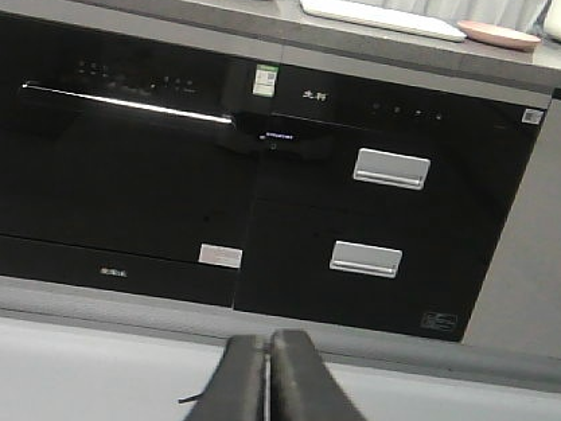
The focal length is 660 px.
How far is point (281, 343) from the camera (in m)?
0.11
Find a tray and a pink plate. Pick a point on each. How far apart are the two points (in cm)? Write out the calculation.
Tray: pixel (382, 16), depth ≈ 159.1 cm
Pink plate: pixel (501, 35), depth ≈ 152.9 cm
Difference across the image ≈ 26.6 cm
Depth difference = 159.1 - 152.9 = 6.2 cm
Distance = sqrt(difference across the image^2 + depth difference^2) = sqrt(26.6^2 + 6.2^2) = 27.3 cm
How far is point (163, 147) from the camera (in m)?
1.46
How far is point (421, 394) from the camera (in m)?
1.66
